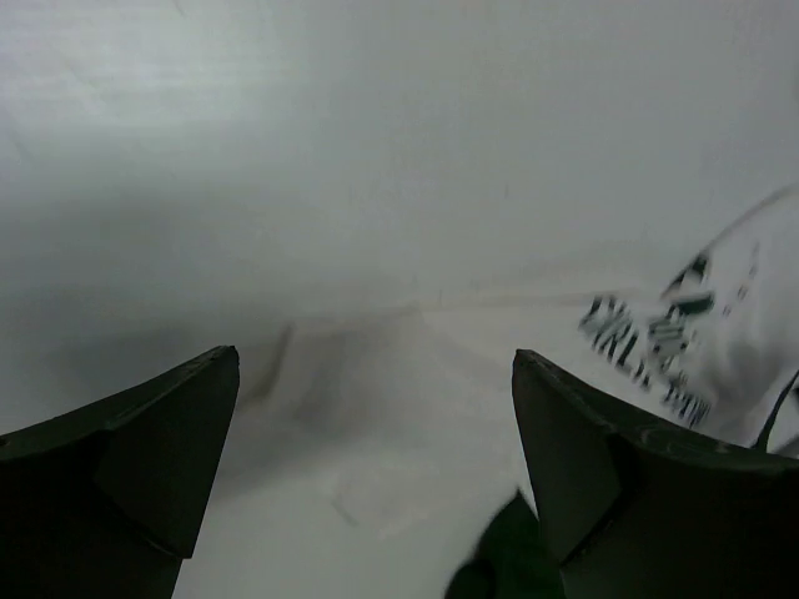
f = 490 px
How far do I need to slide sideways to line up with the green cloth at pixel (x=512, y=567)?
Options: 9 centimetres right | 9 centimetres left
9 centimetres right
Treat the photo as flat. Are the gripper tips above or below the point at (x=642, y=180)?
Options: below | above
below
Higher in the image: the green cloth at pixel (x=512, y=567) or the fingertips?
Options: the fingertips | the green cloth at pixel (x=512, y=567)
the fingertips
